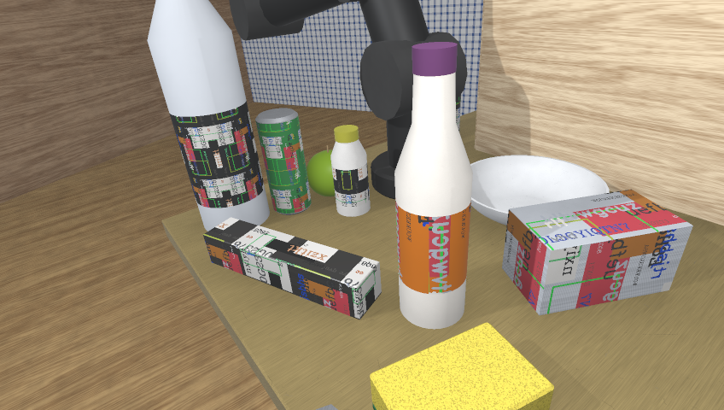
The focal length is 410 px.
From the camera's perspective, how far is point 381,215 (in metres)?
0.539

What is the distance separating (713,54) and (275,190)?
1.656 feet

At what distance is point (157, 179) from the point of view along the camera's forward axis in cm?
252.5

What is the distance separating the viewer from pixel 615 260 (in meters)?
0.350

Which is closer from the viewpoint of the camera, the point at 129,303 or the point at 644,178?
the point at 644,178

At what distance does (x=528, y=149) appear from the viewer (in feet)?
2.061

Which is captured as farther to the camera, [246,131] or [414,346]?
[246,131]

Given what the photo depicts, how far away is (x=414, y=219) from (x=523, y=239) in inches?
4.84

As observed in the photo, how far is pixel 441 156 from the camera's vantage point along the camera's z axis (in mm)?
292

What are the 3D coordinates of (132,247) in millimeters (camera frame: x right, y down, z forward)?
(-1040, 192, 1870)

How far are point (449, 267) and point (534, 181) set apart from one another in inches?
11.63

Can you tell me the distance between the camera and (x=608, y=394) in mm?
296

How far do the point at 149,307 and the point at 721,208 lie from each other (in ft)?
5.288

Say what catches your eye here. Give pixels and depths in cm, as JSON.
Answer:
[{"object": "box", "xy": [592, 250], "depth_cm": 34.0}, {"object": "bowl", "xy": [528, 184], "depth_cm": 56.4}, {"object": "bottle", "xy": [350, 172], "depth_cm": 51.2}]

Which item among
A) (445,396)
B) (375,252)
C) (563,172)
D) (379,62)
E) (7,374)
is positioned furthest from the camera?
(7,374)

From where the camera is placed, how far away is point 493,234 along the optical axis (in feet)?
1.584

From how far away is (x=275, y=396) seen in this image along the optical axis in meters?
0.325

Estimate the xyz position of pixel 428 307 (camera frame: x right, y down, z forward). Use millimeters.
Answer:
(56, 88, 351)
